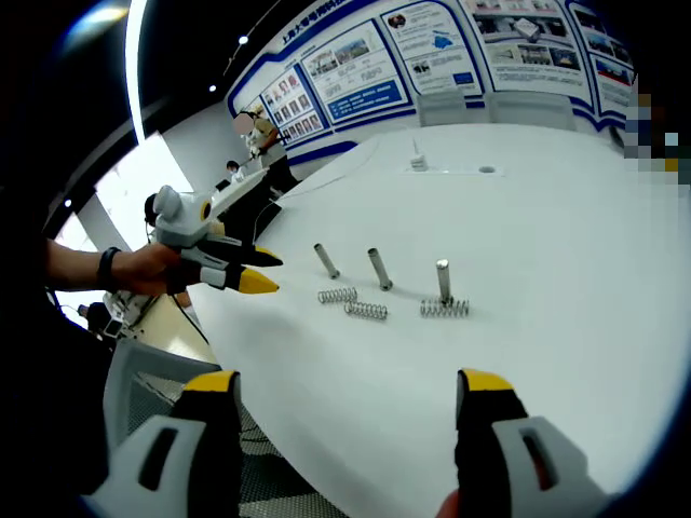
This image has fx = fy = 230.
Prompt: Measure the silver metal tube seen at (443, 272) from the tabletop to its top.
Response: 5.8 centimeters

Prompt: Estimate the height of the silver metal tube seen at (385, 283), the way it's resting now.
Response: 5.6 centimeters

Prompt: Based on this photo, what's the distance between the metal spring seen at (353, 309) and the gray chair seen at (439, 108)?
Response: 199.2 centimeters

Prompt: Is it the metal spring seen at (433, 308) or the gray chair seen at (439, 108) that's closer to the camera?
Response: the metal spring

